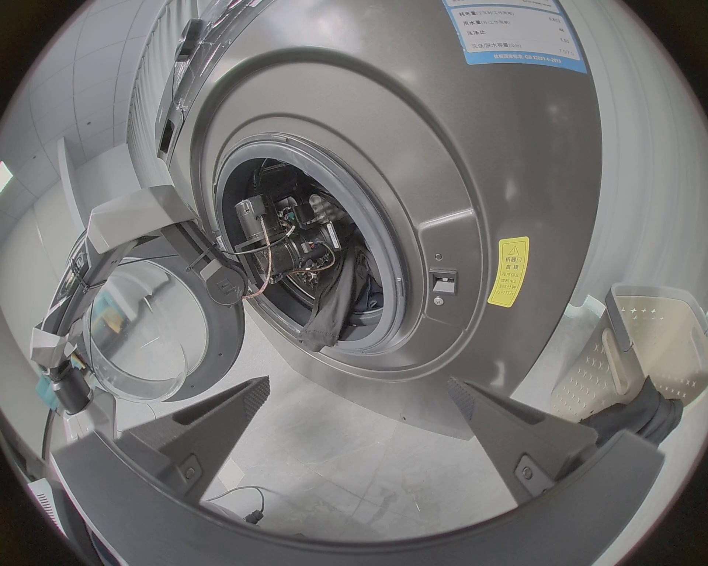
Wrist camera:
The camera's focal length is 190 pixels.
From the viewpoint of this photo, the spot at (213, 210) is 10.8 in away.
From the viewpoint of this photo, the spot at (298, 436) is 17.0 in away.
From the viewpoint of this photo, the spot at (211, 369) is 14.1 in away.
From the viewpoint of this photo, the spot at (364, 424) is 16.5 in away.
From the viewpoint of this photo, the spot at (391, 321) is 7.8 in away.
